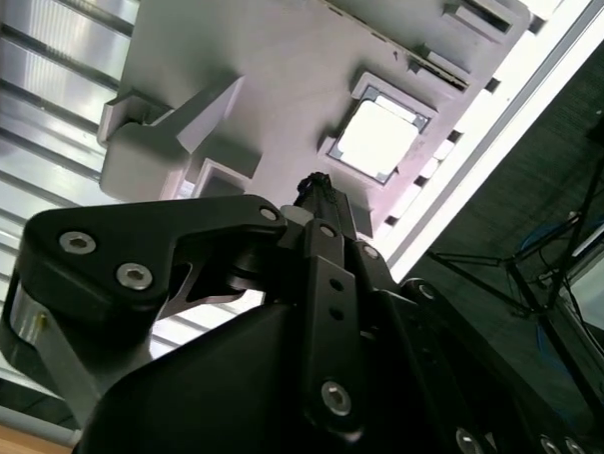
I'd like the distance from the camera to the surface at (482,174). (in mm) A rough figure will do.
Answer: ~294 mm
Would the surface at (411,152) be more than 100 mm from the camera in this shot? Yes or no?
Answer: Yes
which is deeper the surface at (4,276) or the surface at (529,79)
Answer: The surface at (4,276)
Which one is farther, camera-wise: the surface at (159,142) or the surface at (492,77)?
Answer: The surface at (492,77)
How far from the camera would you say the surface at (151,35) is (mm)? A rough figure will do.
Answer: ~255 mm
